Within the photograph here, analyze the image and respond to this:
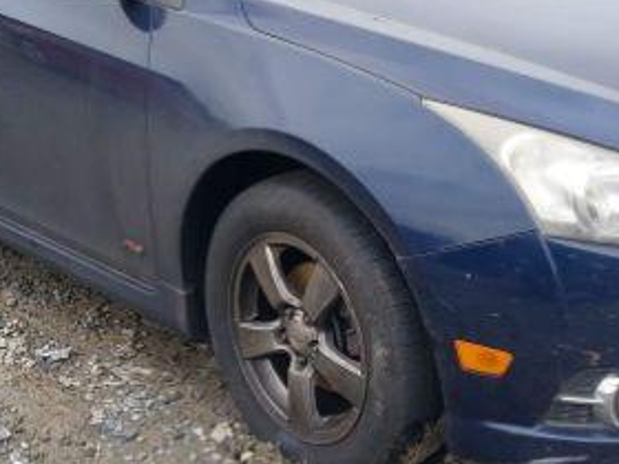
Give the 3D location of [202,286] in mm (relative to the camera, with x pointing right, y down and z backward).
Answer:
(-288, 144, -3174)

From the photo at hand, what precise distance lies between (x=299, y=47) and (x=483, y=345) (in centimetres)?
83

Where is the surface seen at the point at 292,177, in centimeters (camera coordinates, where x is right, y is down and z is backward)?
(-4, -13, -280)

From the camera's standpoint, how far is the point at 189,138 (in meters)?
2.95

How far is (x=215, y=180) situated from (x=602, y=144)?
105cm

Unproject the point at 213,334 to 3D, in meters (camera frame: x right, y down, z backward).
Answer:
(-0.25, 0.27, -3.14)

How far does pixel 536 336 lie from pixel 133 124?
4.21 ft

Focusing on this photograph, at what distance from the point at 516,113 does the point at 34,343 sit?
1992mm

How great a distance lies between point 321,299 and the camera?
9.10ft

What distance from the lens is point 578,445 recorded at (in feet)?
8.12

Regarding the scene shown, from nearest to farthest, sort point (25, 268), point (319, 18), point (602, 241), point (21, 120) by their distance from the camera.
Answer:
point (602, 241) → point (319, 18) → point (21, 120) → point (25, 268)

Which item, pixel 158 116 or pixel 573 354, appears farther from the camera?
pixel 158 116

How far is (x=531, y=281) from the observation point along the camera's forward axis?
7.77ft

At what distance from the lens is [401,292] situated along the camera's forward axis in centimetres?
259

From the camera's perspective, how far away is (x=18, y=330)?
3.88 m

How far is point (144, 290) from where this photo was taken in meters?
3.30

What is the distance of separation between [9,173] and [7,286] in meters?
0.67

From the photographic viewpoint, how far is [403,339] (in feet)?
8.54

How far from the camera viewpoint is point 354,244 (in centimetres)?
263

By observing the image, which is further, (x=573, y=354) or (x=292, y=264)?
(x=292, y=264)

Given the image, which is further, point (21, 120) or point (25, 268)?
point (25, 268)

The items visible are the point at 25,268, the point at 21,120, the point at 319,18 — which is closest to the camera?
the point at 319,18

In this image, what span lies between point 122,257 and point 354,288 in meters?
0.94
